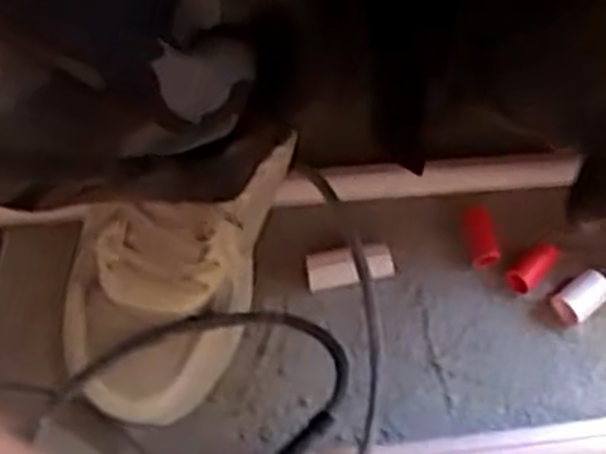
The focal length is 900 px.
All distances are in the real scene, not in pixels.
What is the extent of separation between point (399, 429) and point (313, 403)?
59 millimetres

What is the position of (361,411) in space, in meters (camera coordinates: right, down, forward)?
(0.040, 0.120, 0.595)

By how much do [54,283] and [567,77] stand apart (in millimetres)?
420

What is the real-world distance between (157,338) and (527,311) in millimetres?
243

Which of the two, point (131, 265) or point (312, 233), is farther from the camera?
point (312, 233)

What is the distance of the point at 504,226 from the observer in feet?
2.100

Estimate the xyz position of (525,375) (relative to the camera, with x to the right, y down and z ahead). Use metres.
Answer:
(0.148, 0.099, 0.587)

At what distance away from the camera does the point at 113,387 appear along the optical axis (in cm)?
55.7

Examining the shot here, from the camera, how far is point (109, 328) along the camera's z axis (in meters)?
0.574

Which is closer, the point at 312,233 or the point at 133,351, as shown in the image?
the point at 133,351

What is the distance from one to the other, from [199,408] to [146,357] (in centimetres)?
6.0

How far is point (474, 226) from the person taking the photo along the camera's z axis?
0.626 m

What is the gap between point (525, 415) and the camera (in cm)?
57.5

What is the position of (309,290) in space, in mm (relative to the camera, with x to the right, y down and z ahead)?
(6, 44, 631)

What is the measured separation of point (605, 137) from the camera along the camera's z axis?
257mm

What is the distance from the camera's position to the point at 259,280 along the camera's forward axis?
0.628 meters

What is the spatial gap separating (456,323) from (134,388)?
210 millimetres

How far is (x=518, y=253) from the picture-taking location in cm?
62.4

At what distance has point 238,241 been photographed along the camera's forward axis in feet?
1.889

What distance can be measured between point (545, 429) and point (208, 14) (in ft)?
1.322

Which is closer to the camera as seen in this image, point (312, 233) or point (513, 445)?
point (513, 445)
